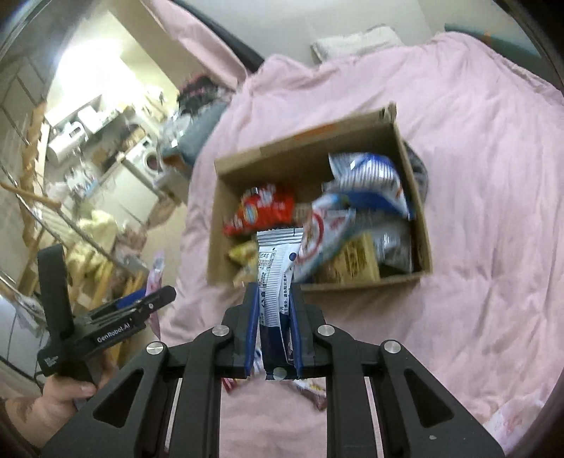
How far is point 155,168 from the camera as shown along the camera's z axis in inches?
98.55

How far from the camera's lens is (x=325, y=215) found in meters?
0.233

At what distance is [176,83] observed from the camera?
1.314m

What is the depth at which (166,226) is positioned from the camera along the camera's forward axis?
79.41 inches

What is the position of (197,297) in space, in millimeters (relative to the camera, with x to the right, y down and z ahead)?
(-147, 122, 395)

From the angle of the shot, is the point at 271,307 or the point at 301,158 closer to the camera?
the point at 271,307

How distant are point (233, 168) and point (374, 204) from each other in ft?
0.707

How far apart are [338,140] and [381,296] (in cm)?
20.7

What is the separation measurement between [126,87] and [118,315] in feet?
11.173

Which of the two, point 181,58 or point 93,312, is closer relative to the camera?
point 93,312

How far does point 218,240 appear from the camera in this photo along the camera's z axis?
0.325m

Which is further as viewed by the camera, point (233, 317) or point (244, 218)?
point (244, 218)

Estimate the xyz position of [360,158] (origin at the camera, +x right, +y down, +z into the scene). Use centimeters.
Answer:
(10.3, -9.1, 23.2)

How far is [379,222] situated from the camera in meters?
0.245

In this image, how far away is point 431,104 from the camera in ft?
1.212

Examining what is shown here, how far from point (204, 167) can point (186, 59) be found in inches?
47.82

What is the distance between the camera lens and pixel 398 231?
0.735 ft

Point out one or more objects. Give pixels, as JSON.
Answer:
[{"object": "pillow", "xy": [356, 44]}]
